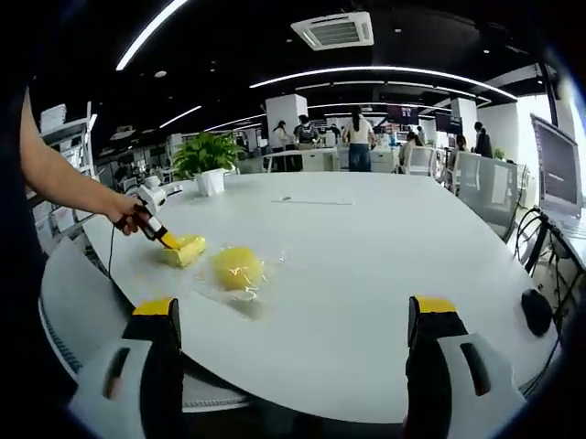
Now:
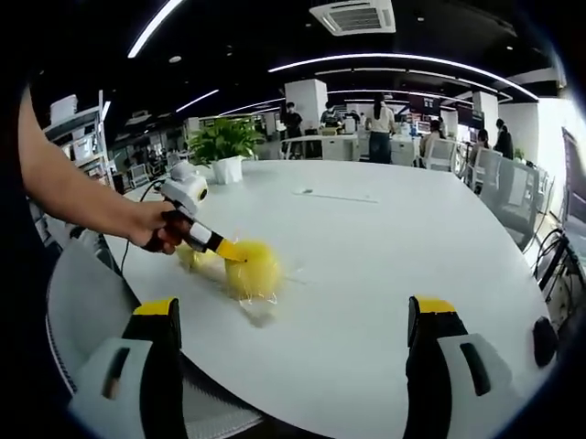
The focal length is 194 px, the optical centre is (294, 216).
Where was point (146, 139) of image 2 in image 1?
[129, 155]
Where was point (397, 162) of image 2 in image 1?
[377, 171]
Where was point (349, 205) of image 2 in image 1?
[329, 209]
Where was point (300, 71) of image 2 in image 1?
[281, 87]
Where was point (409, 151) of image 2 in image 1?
[389, 160]
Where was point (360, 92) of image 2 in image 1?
[339, 106]
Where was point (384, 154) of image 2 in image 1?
[363, 165]
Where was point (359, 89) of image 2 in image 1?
[338, 102]
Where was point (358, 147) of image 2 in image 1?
[338, 160]
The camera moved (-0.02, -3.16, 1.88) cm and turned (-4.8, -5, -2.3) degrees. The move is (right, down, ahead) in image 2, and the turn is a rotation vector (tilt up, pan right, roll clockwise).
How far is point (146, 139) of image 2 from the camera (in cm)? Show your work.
In image 1: (129, 155)
Lens distortion: too large to triangulate
Depth by eye ≈ 425.3 cm
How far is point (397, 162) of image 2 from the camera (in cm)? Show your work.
In image 1: (377, 171)
Lens distortion: too large to triangulate
Depth by eye ≈ 263.0 cm
